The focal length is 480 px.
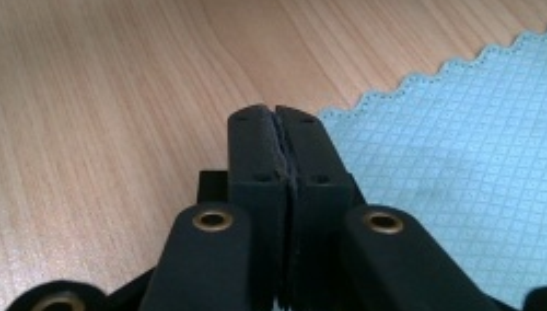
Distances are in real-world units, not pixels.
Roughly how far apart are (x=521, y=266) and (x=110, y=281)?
0.092 metres

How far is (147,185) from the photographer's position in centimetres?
11.1

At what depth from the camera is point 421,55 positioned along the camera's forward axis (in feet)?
0.459

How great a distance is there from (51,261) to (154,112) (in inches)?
1.69

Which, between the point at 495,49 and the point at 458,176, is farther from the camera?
the point at 495,49

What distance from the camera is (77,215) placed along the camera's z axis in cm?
10.5

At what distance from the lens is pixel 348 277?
2.91 inches

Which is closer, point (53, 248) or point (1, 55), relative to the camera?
point (53, 248)

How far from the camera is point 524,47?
5.75 inches

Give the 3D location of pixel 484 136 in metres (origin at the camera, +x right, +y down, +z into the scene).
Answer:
(0.055, -0.005, 0.129)

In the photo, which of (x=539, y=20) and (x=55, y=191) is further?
(x=539, y=20)

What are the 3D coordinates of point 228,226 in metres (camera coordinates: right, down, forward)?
(-0.007, 0.010, 0.071)

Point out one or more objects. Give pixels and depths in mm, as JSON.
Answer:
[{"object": "cloth", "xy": [534, 165], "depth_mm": 127}]

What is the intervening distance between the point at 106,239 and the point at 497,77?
0.114 meters

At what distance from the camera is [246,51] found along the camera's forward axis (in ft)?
0.435

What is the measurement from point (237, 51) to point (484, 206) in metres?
0.075

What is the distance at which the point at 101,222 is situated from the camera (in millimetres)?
105

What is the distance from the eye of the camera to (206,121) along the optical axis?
4.75 inches
